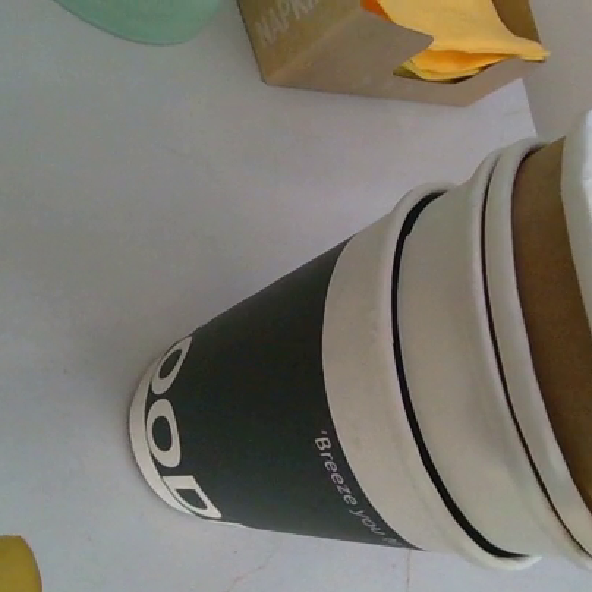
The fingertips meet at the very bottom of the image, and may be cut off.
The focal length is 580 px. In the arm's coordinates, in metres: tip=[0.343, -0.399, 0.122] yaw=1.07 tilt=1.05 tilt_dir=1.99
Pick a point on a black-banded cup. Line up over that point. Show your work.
Black-banded cup: pixel (271, 425)
Where the gripper would land: (62, 555)
Gap right in the picture ≈ 0.006 m
Gap up in the picture ≈ 0.027 m
Picture right, in the arm's axes = (cos(yaw), sin(yaw)) = (cos(1.07), sin(1.07)) = (0.480, 0.877)
Picture up, in the arm's axes = (-sin(yaw), cos(yaw)) = (-0.877, 0.480)
Move = gap right × picture right + gap up × picture up = 0.006 × (0.480, 0.877) + 0.027 × (-0.877, 0.480) = (-0.021, 0.018) m
Target = tip + move = (0.343, -0.399) + (-0.021, 0.018) = (0.322, -0.381) m
Distance to move = √((-0.021)² + 0.018²) = 0.028 m
Lined up already (within 0.02 m)? 0.028 ≥ 0.02, so no
